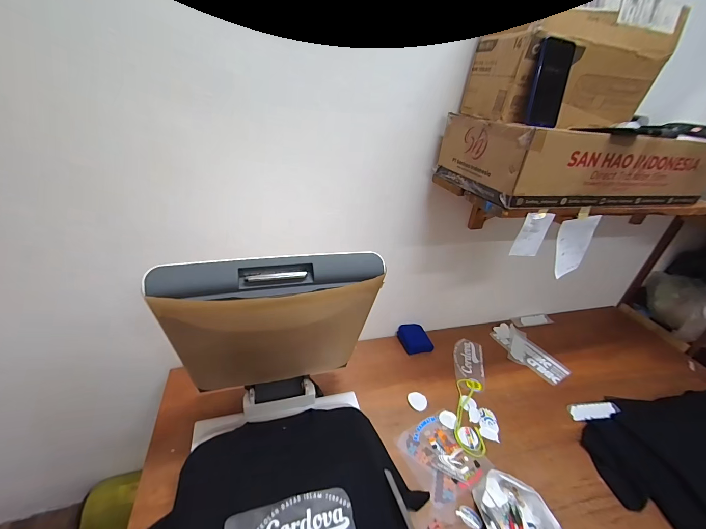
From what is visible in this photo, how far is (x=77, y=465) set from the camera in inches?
54.92

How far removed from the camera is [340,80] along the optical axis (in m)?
0.852

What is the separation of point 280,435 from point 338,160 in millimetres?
775

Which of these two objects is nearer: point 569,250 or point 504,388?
point 569,250

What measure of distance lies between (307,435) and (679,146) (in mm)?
1054

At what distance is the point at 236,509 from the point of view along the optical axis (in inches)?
23.92

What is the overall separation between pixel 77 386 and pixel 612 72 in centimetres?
224.9

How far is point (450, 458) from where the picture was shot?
83.2cm

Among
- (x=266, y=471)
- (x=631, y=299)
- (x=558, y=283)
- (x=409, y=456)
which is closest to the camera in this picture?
(x=266, y=471)

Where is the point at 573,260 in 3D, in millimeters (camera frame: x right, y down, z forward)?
(544, -11, 756)

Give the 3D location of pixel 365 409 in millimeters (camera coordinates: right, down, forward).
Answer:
(38, 440, 933)

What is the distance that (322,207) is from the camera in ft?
3.387

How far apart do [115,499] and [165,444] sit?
0.712 metres

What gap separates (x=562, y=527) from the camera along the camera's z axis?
70.4 centimetres

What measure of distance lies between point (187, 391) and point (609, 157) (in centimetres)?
122.2

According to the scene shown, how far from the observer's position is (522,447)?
889 mm

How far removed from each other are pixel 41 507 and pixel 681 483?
2.277m

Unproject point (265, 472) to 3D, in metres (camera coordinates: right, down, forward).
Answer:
(-0.188, 0.447, 0.660)

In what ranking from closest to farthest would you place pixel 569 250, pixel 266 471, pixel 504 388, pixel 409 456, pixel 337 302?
pixel 337 302 < pixel 266 471 < pixel 569 250 < pixel 409 456 < pixel 504 388

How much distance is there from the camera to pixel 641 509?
770mm

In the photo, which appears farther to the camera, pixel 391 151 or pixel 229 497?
pixel 391 151

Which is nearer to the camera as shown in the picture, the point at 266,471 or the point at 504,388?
the point at 266,471

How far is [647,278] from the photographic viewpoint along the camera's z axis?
4.576ft
